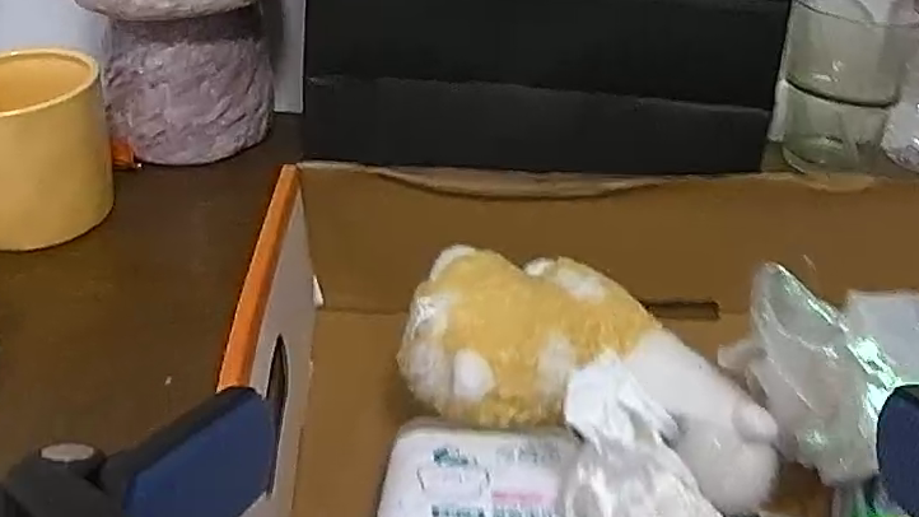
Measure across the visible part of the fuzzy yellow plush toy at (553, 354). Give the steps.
Actual span ≈ 12.3 cm
Edges: (410, 307), (776, 428)
Span in the image = sqrt((776 - 410)^2 + (428 - 307)^2) = 385 px
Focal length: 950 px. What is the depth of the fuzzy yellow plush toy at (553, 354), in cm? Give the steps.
Depth = focal length * actual span / span in the image = 950 * 12.3 / 385 = 30.4 cm
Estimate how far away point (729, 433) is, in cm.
29.7
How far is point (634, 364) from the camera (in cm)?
31.6
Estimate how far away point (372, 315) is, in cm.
40.9
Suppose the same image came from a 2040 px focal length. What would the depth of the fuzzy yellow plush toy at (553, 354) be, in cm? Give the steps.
Depth = focal length * actual span / span in the image = 2040 * 12.3 / 385 = 65.2 cm
